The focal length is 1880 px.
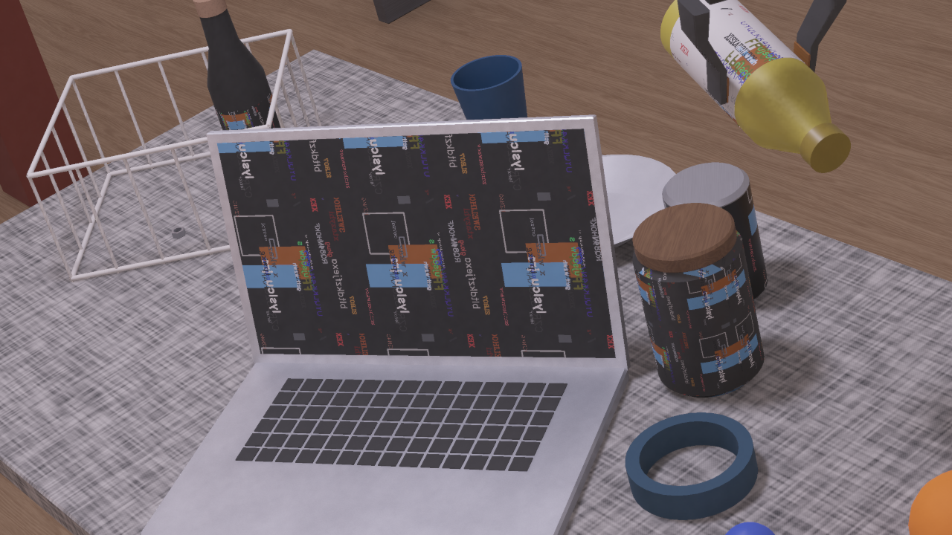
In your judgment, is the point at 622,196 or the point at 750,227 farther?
the point at 622,196

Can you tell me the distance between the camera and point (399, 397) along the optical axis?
1596mm

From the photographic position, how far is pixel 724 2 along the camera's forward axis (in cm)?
130.2

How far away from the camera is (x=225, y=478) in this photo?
1.56m

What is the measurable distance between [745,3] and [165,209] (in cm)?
196.7

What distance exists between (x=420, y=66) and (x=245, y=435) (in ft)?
7.52

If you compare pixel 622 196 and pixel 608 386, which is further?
pixel 622 196

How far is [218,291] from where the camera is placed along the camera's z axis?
1.84 m

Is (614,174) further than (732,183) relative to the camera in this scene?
Yes

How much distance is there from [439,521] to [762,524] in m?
0.25

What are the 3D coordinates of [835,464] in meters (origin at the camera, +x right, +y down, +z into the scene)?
(0.270, 0.148, 1.413)

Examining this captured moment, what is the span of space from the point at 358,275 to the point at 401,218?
7.2cm

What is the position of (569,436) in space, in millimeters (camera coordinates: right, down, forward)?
(74, 135, 1498)

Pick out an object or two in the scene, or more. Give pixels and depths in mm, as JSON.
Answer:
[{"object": "laptop", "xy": [412, 331], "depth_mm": 1621}, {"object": "nut", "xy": [178, 232], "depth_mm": 1947}]

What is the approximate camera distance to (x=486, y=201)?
154.7 centimetres

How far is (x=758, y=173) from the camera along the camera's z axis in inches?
124.80

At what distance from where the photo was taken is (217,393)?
5.548 feet

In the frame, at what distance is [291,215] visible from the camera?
1.62m
